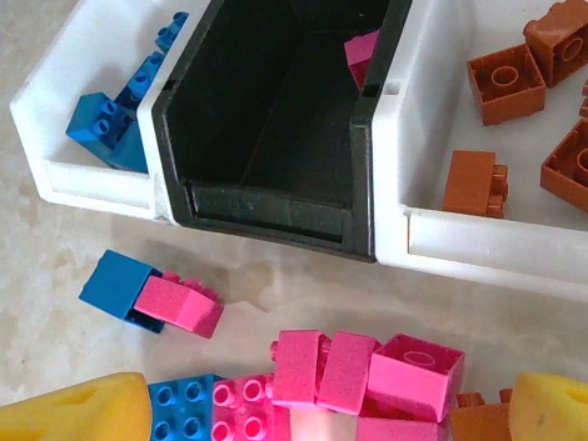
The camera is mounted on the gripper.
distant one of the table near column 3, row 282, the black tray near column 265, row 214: the table
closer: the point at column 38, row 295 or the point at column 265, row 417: the point at column 265, row 417
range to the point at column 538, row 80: 9.2 inches
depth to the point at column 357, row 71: 11.1 inches
